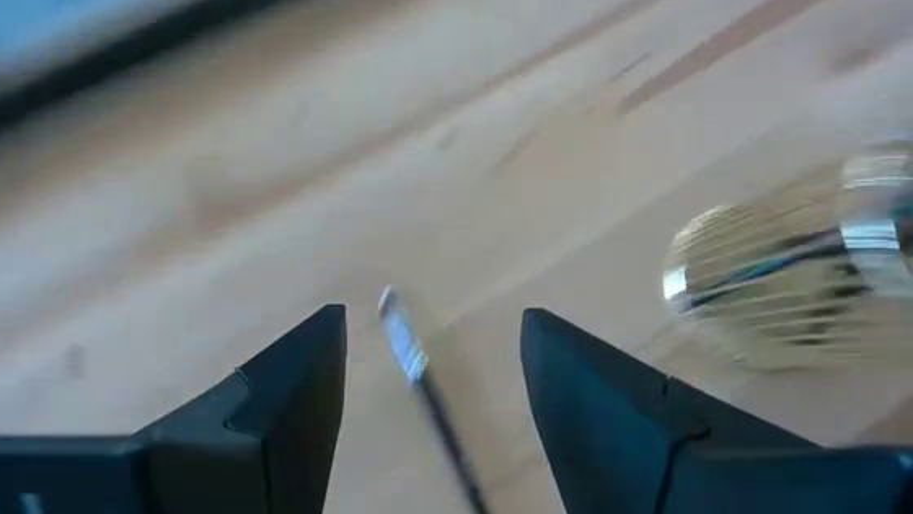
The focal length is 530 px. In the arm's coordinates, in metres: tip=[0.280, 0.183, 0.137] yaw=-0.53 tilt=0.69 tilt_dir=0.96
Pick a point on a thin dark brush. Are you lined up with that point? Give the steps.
Thin dark brush: at (424, 385)
Spot straight below the gripper: (400, 385)
Gap right in the image ≈ 0.012 m
Gap up in the image ≈ 0.000 m
Image right, in the arm's axes = (cos(yaw), sin(yaw)) = (cos(-0.53), sin(-0.53)) = (0.863, -0.506)
Image up, in the arm's axes = (-sin(yaw), cos(yaw)) = (0.506, 0.863)
Move = gap right · image right + gap up · image up = 0.012 · (0.863, -0.506) + 0.000 · (0.506, 0.863) = (0.010, -0.006) m
Target = tip + move = (0.280, 0.183) + (0.010, -0.006) = (0.290, 0.177) m
Length of the move = √(0.010² + (-0.006)²) = 0.012 m
Lined up (within 0.02 m)? 0.012 < 0.02, so yes
